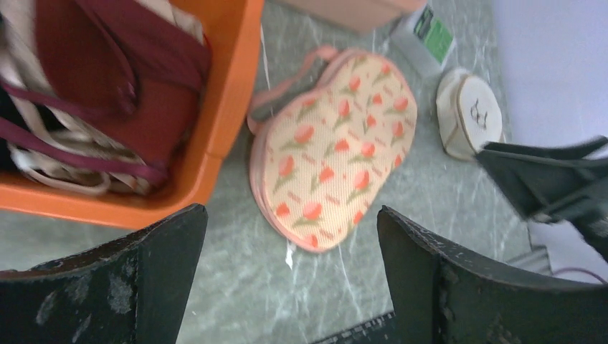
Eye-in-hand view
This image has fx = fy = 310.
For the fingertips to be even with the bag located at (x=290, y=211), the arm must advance 128 mm.
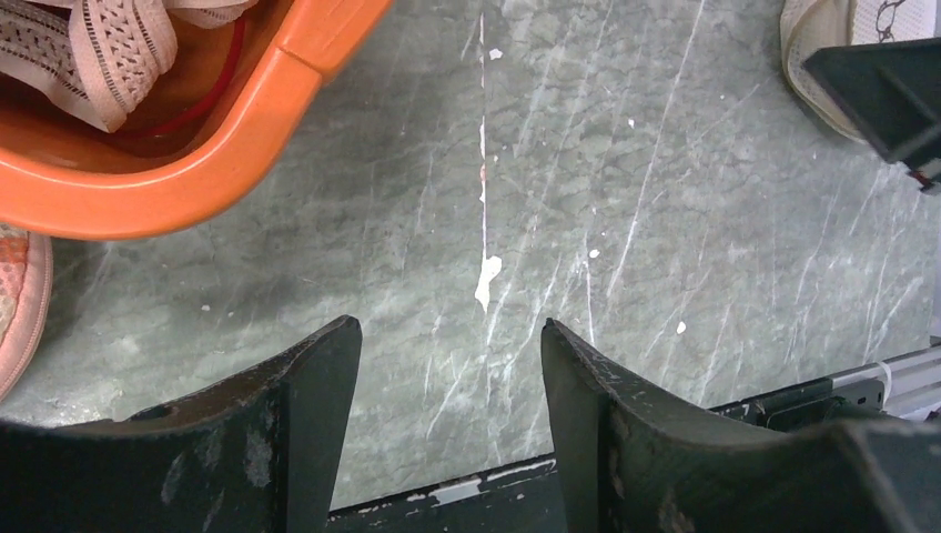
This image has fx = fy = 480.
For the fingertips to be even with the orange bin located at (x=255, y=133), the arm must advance 31 mm.
